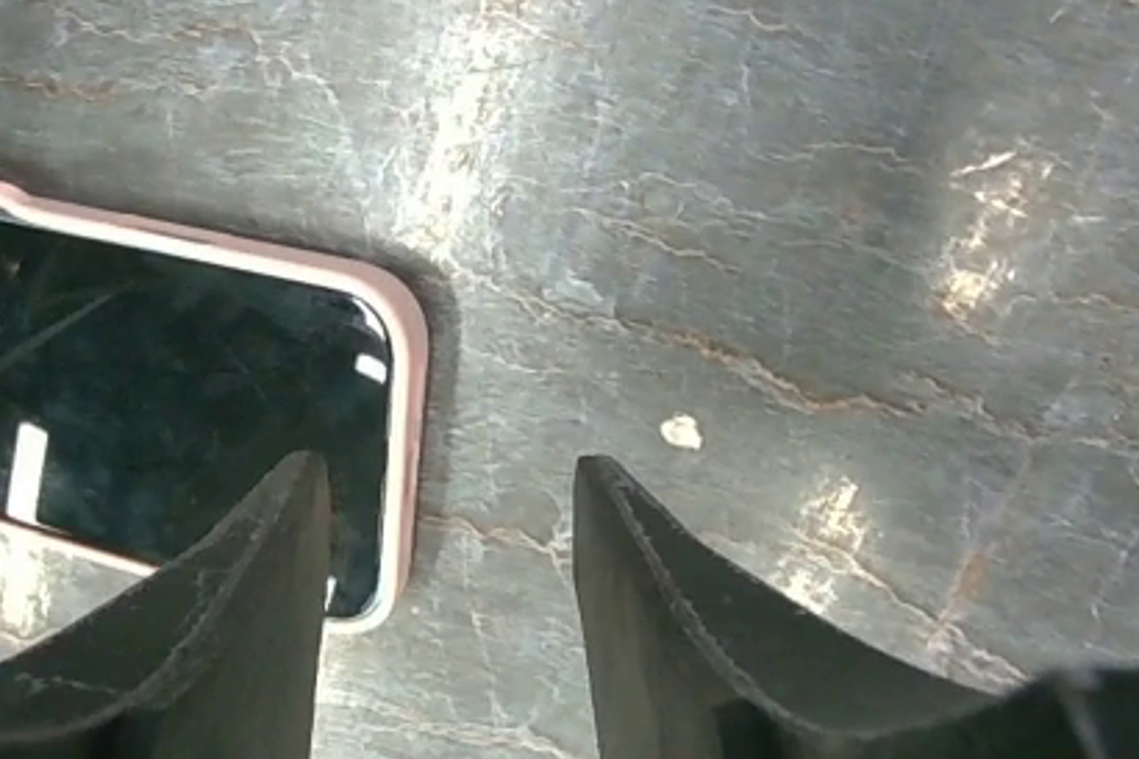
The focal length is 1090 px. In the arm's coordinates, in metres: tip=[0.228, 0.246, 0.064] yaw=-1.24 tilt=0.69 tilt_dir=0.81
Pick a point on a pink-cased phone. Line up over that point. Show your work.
Pink-cased phone: pixel (356, 282)
Going straight down, the gripper lands at: (560, 371)
Gap right in the image ≈ -0.036 m
Gap up in the image ≈ 0.015 m
Image right, in the arm's axes = (cos(yaw), sin(yaw)) = (cos(-1.24), sin(-1.24)) = (0.325, -0.946)
Image up, in the arm's axes = (-sin(yaw), cos(yaw)) = (0.946, 0.325)
Move = gap right · image right + gap up · image up = -0.036 · (0.325, -0.946) + 0.015 · (0.946, 0.325) = (0.002, 0.039) m
New position = tip + move = (0.228, 0.246) + (0.002, 0.039) = (0.230, 0.285) m
Length of the move = √(0.002² + 0.039²) = 0.039 m
Lined up before moving (within 0.02 m)? 0.039 ≥ 0.02, so no
